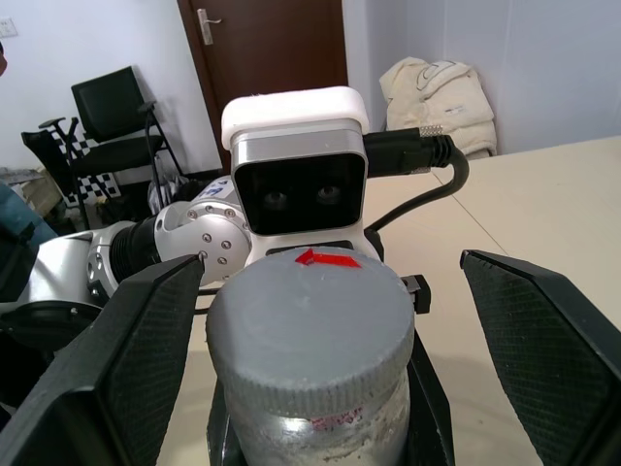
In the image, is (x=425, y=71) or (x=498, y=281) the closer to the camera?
(x=498, y=281)

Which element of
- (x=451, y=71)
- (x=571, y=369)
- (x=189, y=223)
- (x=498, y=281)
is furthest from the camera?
(x=451, y=71)

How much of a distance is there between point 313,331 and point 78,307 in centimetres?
21.9

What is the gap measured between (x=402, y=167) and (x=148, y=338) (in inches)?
3.88

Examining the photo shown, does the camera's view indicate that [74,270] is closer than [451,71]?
Yes

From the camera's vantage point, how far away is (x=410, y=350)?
0.075 metres

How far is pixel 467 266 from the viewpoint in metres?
0.101

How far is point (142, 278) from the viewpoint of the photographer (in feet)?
0.248

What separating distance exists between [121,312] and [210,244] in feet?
0.511

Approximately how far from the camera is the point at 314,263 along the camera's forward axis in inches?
3.68

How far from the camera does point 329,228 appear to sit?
14.3 cm

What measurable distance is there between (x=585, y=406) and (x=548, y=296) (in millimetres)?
18

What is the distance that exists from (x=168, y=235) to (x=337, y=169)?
0.465 ft

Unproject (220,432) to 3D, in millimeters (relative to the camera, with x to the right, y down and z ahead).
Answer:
(-20, 49, 91)

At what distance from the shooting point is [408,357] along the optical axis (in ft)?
0.245

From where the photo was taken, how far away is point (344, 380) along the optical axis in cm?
6.4

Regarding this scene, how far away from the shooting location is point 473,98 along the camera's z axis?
3.469 ft

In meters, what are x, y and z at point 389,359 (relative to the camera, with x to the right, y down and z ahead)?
(0.016, 0.023, 0.068)

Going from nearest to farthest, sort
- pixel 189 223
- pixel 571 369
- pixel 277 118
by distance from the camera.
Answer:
pixel 571 369 → pixel 277 118 → pixel 189 223

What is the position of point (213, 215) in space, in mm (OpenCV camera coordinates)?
(-51, -9, 219)

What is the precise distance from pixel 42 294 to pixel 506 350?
257mm

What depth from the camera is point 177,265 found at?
0.273 ft
